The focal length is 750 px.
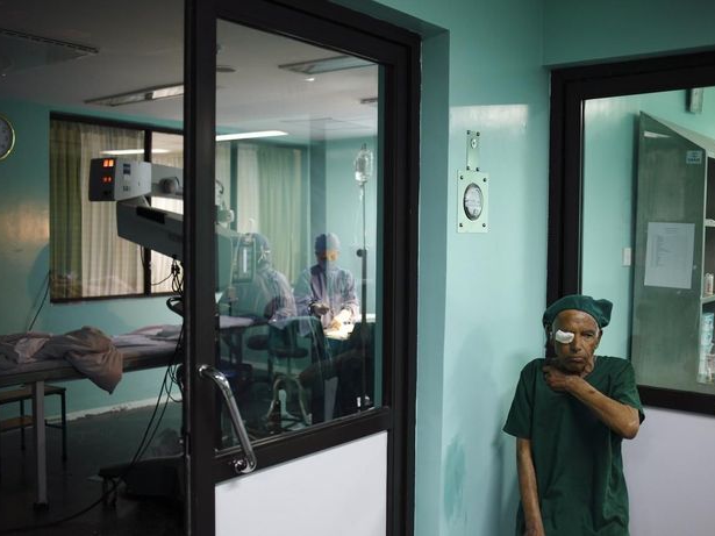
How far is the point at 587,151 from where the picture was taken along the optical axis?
2.96 m

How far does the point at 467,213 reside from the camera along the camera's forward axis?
2564 millimetres

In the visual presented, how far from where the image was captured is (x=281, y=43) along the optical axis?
6.97ft

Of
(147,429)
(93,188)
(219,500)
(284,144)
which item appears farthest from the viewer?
(147,429)

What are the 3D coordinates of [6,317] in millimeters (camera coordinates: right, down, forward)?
(-2626, 374, 5548)

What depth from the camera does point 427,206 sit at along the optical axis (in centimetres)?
253

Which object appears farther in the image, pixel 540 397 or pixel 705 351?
pixel 705 351

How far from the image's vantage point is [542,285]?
9.89 feet

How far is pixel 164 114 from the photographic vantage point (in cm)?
638

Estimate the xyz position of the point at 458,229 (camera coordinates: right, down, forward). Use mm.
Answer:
(342, -130, 2530)

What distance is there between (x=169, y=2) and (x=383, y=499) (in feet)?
8.01

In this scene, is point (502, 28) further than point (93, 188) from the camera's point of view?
No

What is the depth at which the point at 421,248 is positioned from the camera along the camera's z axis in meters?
2.55

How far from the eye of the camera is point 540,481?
2367 millimetres

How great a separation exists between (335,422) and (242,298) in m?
0.53

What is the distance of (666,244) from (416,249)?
1.04 meters

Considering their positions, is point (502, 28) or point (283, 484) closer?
point (283, 484)

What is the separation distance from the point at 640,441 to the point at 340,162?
157cm

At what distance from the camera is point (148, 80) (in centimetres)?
508

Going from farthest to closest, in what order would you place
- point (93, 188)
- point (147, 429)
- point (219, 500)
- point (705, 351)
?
point (147, 429), point (93, 188), point (705, 351), point (219, 500)

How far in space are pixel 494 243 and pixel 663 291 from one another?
0.73 metres

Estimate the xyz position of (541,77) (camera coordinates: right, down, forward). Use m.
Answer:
(0.72, -0.74, 2.92)

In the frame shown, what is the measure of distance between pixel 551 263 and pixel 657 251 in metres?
0.40
